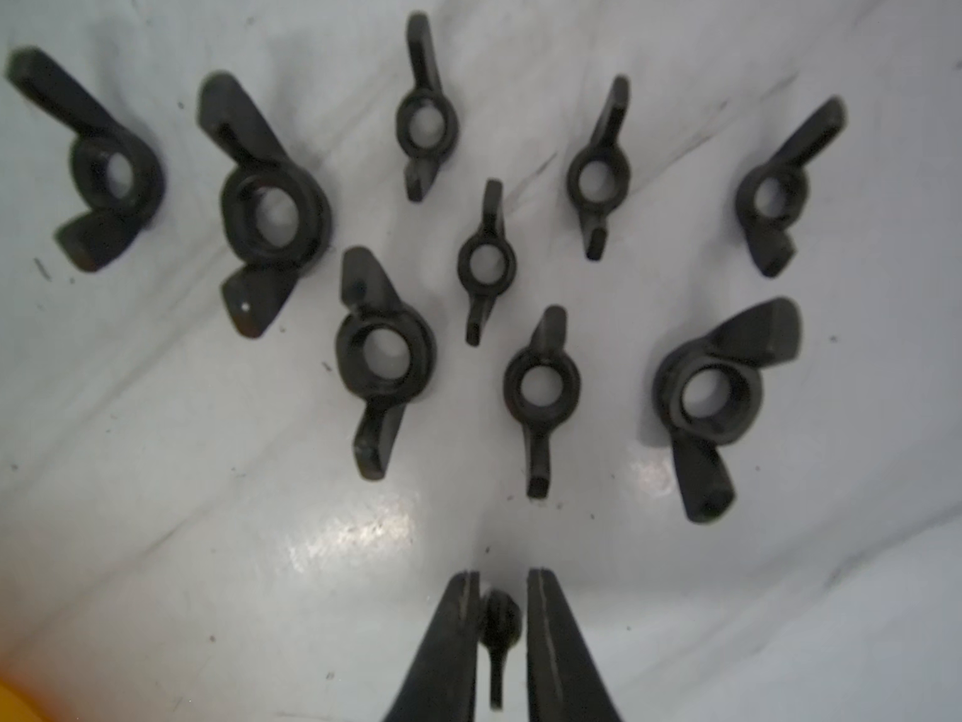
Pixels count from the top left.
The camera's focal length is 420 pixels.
Give the straight-line distance between the small wing nut at x=498, y=621 and the tool tip. No need to be exact.
Answer: 9 mm.
